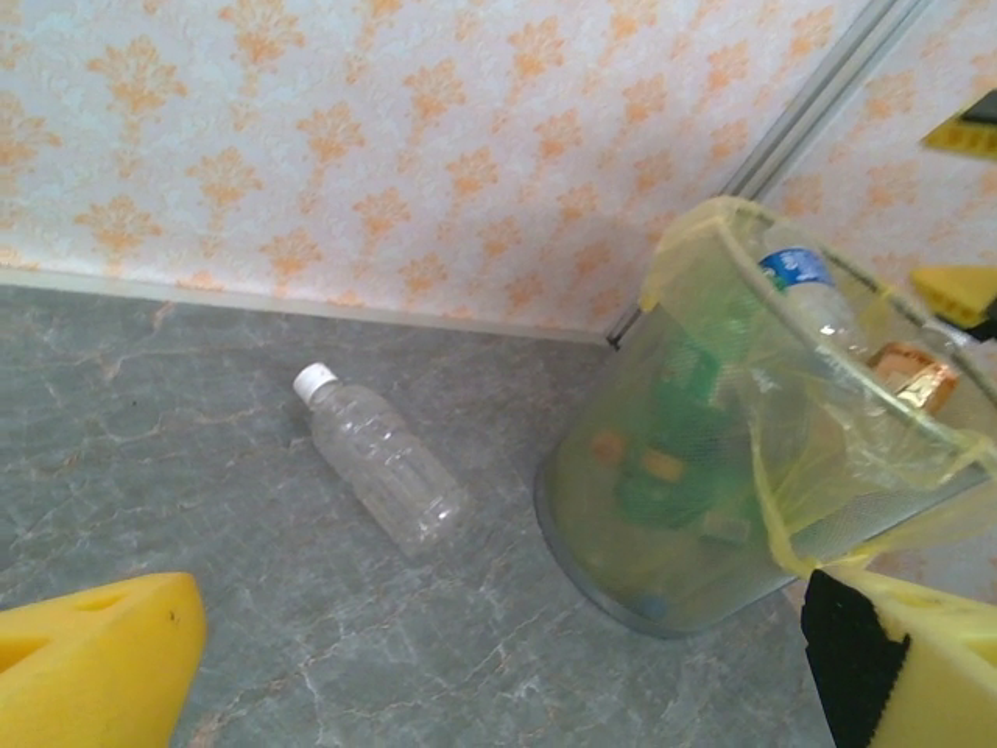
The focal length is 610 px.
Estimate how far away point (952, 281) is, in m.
0.420
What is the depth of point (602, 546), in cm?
48.0
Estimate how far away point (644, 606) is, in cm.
48.5
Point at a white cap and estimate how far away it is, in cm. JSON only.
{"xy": [315, 376], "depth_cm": 46.8}
